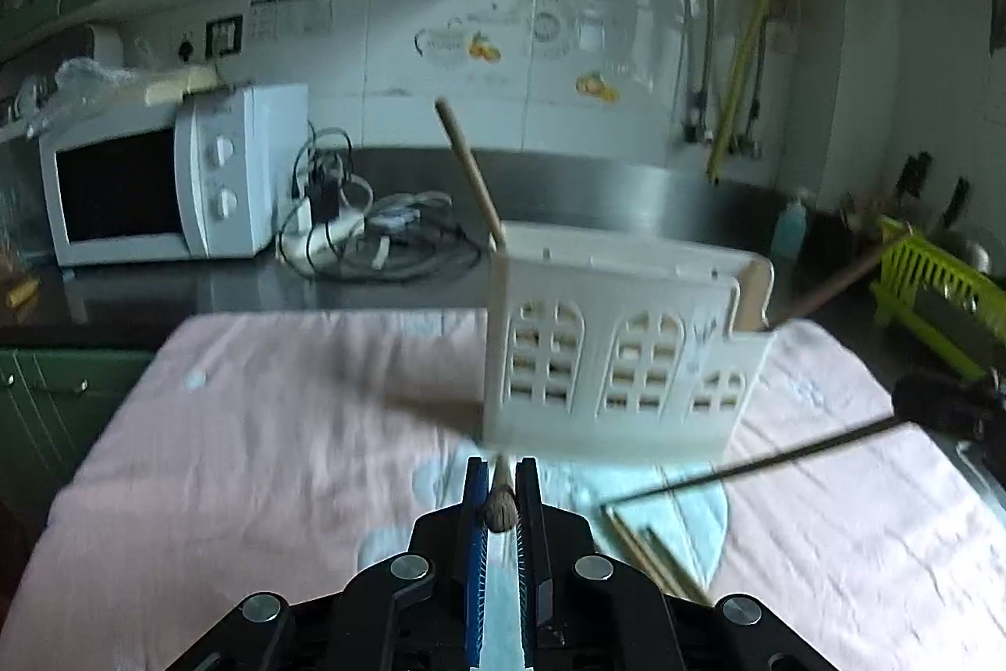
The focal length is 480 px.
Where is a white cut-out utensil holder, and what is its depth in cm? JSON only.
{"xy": [623, 360], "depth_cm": 28.4}
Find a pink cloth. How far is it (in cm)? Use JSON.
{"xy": [250, 438], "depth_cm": 30.6}
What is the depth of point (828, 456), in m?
0.336
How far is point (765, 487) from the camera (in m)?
0.307
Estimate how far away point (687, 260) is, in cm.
31.4
